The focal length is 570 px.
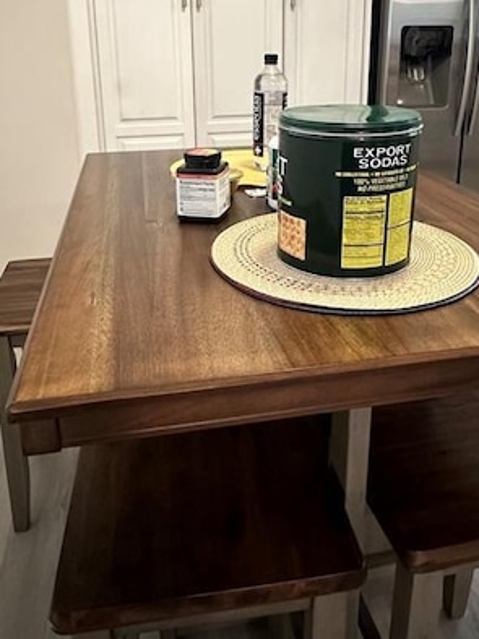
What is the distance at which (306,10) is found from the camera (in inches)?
92.4

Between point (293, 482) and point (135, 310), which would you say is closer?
point (135, 310)

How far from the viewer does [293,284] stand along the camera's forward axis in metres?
0.76

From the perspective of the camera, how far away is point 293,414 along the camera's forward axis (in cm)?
62

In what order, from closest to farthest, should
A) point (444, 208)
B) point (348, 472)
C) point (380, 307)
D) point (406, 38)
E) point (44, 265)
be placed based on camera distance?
point (380, 307)
point (348, 472)
point (444, 208)
point (44, 265)
point (406, 38)

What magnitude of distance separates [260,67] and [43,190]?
1.14 m

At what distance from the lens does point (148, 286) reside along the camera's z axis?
0.80 meters

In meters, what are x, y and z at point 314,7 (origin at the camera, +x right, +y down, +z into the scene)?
(0.34, -1.42, 2.35)

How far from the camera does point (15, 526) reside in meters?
1.65

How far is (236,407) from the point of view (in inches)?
23.7

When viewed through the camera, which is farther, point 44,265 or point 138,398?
point 44,265

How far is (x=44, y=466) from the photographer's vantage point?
1.86 m

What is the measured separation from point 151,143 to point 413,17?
1340 mm

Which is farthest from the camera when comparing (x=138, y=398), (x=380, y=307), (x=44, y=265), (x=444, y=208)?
(x=44, y=265)

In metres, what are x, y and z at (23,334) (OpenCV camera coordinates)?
(-0.52, 0.02, 1.43)

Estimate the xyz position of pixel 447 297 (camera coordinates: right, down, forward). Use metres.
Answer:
(0.26, -0.03, 0.73)

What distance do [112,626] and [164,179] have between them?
3.09 feet

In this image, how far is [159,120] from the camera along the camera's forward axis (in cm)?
248

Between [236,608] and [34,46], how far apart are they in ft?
7.42

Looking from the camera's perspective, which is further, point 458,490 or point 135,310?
point 458,490

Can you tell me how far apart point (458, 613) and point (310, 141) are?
1236mm

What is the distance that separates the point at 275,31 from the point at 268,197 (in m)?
1.60

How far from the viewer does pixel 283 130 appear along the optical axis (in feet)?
2.28
